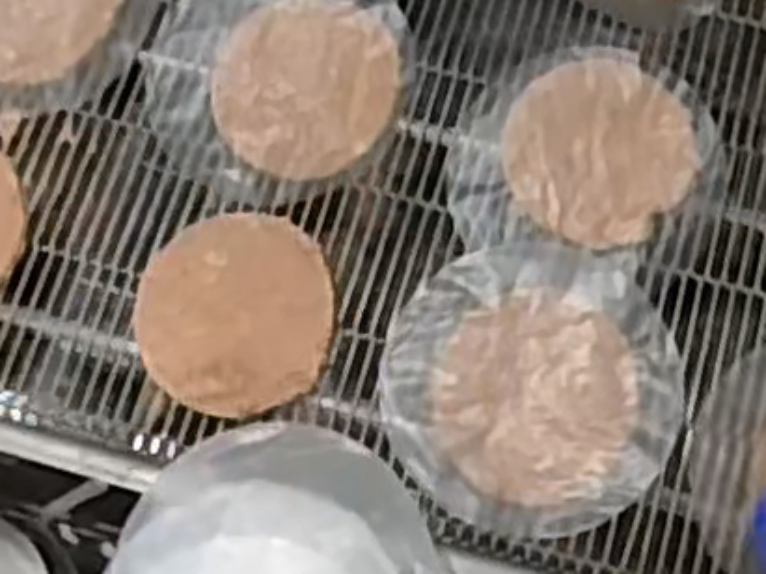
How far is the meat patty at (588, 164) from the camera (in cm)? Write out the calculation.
Edges: (500, 155), (702, 155)
Real size ~ 9.1 cm
Size in pixels = 702 - 500 = 202 px
Focal length ~ 1240 px
Depth = focal length * real size / size in pixels = 1240 * 9.1 / 202 = 55.9 cm
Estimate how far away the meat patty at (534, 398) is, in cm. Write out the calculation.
Edges: (538, 287), (538, 509)
Real size ~ 9.3 cm
Size in pixels = 509 - 287 = 222 px
Depth = focal length * real size / size in pixels = 1240 * 9.3 / 222 = 51.9 cm
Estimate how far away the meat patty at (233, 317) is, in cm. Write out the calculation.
Edges: (238, 212), (238, 421)
Real size ~ 8.9 cm
Size in pixels = 421 - 212 = 209 px
Depth = focal length * real size / size in pixels = 1240 * 8.9 / 209 = 52.8 cm
